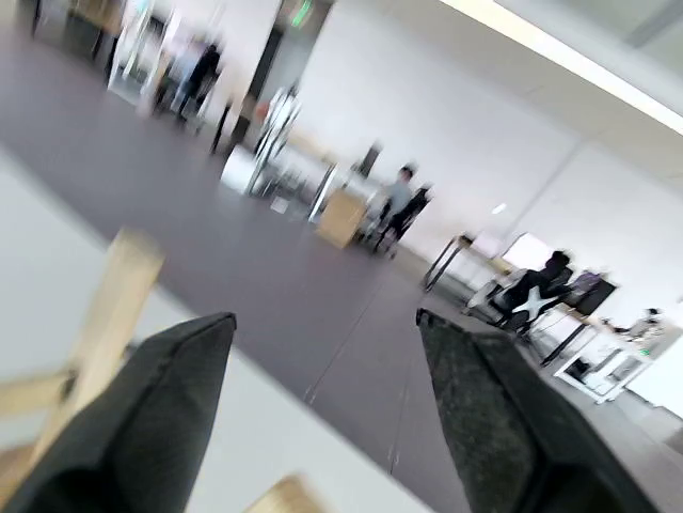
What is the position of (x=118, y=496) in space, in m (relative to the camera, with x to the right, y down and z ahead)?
(-0.035, 0.035, 0.053)

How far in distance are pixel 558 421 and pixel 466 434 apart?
0.071ft

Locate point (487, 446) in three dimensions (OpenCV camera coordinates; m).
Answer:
(0.030, 0.032, 0.065)

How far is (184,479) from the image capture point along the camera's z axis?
0.229 ft

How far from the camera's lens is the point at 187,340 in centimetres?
7.4

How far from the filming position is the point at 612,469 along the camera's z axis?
0.048 metres

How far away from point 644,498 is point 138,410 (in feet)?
0.266

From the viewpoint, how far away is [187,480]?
0.072 meters

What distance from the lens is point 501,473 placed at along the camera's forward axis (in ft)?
0.200

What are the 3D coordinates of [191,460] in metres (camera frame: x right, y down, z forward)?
(-0.032, 0.039, 0.073)

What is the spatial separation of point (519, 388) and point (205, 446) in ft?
0.242

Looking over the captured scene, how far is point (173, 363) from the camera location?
6.7 centimetres

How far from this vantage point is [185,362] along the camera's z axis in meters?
0.072

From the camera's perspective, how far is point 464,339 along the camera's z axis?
0.244 ft

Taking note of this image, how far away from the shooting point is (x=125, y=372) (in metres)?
0.064

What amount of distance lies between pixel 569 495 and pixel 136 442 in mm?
72

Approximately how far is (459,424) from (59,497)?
2.98 inches
